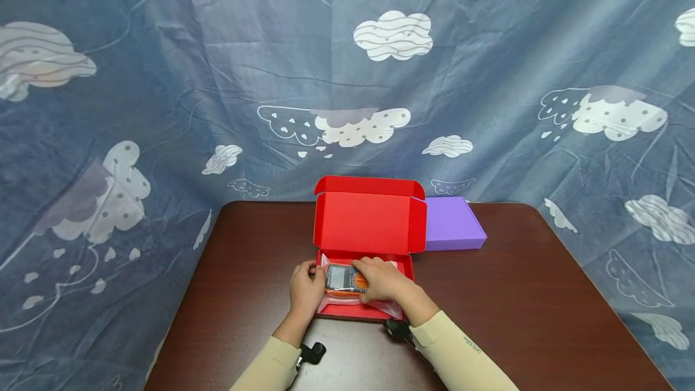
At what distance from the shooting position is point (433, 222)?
0.69 meters

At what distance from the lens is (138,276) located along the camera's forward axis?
1.335ft

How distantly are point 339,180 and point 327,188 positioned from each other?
0.132 ft

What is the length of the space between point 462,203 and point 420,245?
0.24 m

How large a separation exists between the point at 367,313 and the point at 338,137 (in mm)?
434

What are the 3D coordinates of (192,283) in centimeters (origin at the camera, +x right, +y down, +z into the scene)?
(-35.6, 24.3, 62.7)

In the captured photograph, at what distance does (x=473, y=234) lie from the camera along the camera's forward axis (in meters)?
0.67

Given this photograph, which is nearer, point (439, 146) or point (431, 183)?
point (439, 146)

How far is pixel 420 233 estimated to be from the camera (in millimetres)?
603

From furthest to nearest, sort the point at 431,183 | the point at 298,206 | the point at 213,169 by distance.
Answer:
1. the point at 298,206
2. the point at 431,183
3. the point at 213,169

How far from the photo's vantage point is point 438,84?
48.7 cm

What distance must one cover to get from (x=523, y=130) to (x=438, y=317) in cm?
53.3

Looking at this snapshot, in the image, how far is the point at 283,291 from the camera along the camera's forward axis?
613 millimetres

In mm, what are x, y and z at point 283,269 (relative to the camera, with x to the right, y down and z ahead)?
(-137, 212, 657)

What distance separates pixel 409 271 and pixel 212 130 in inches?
24.00

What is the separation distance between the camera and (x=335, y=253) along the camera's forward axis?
64.6 centimetres

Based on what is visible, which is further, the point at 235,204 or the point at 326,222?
the point at 235,204

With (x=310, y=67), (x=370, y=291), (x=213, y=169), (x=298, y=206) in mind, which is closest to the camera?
(x=310, y=67)

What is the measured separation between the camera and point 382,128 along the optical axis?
558 mm

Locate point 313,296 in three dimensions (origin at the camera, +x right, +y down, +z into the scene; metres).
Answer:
(-0.046, 0.230, 0.520)

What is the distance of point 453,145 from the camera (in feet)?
2.21

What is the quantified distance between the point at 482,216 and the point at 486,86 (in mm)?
482
